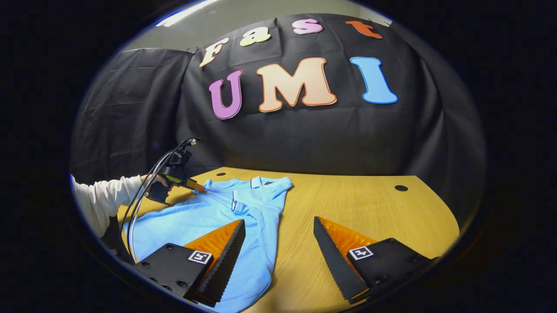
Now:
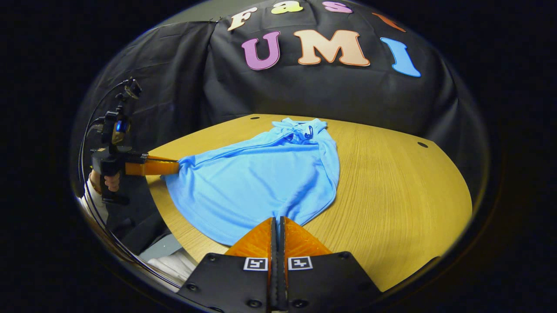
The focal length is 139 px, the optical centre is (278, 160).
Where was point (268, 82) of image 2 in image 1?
[233, 134]
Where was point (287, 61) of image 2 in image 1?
[249, 109]
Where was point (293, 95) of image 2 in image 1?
[256, 148]
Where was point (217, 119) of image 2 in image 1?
[188, 172]
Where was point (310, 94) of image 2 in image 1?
[274, 146]
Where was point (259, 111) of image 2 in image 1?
[228, 164]
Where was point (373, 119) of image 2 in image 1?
[344, 166]
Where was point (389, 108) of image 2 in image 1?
[362, 151]
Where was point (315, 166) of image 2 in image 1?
[253, 252]
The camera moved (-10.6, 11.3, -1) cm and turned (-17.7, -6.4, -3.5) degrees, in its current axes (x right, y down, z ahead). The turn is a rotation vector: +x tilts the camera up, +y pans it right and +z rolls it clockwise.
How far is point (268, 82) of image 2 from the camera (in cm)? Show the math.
In image 1: (233, 134)
Lens distortion: too large to triangulate
Estimated depth ≈ 71.3 cm
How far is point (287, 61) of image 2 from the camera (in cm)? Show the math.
In image 1: (249, 109)
Lens distortion: too large to triangulate
Estimated depth ≈ 58.2 cm
